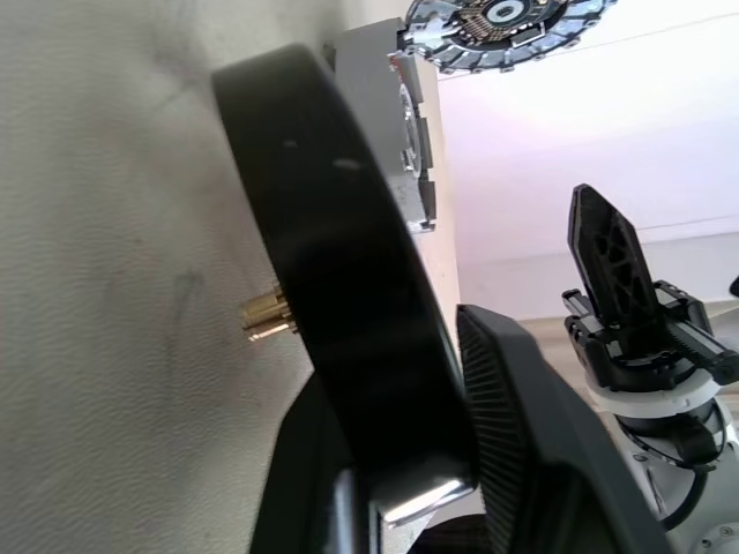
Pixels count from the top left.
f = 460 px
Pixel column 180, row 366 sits 9.3 centimeters from the camera.
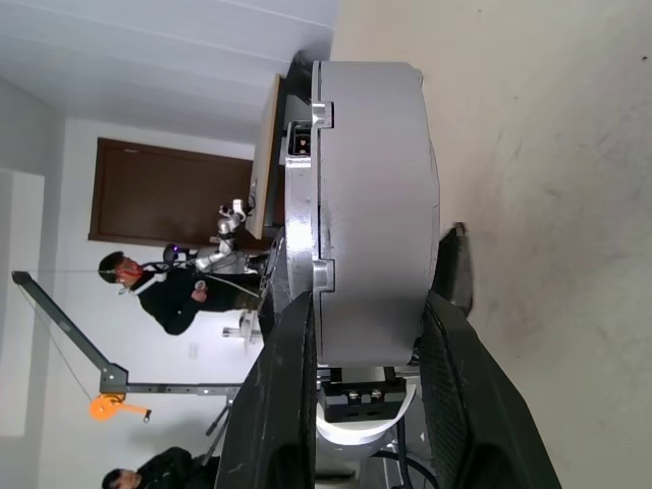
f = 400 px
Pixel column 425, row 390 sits 8.4 centimeters from the camera.
